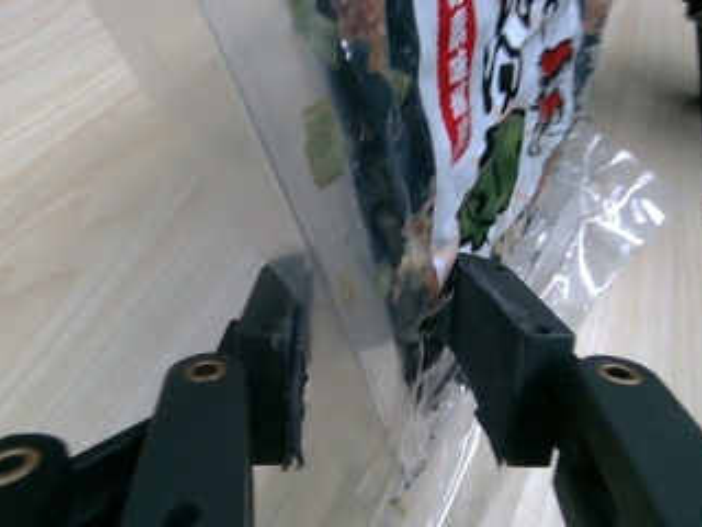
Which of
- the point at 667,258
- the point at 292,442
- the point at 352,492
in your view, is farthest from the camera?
the point at 667,258

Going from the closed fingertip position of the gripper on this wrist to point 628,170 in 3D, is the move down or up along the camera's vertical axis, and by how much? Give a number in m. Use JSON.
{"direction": "up", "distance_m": 0.057}

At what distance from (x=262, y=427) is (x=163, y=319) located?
105mm

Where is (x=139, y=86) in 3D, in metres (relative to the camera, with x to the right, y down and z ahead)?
(-0.108, -0.090, 0.238)

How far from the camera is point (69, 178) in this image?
7.78 inches

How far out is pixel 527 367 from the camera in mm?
74

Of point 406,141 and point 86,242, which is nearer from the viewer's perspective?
point 406,141

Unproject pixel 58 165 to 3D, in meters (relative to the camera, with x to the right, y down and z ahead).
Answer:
(-0.126, -0.042, 0.201)

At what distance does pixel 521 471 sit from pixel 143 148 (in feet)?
0.657

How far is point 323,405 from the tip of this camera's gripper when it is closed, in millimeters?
56

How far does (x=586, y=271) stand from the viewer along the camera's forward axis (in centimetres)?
20.9

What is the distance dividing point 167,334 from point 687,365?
7.75 inches

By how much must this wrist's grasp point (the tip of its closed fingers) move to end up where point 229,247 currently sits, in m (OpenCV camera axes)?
(-0.056, -0.014, 0.075)

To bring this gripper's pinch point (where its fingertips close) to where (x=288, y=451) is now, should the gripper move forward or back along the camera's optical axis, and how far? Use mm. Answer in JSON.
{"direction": "back", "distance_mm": 35}

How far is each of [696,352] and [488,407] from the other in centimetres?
15.5

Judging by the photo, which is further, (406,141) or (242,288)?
(242,288)

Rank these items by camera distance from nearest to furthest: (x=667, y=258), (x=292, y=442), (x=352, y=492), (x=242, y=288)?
1. (x=292, y=442)
2. (x=352, y=492)
3. (x=242, y=288)
4. (x=667, y=258)

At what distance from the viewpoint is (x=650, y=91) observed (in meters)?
0.304

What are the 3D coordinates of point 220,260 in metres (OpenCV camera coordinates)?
(-0.051, -0.001, 0.185)

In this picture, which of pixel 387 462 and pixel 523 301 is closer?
pixel 523 301

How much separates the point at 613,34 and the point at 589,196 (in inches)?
7.14

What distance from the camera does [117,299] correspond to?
16.9cm

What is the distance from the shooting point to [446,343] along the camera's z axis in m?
0.111

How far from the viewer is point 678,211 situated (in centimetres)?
24.0

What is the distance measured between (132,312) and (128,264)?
0.021 metres

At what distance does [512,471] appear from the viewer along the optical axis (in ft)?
0.505

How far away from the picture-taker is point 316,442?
150 millimetres
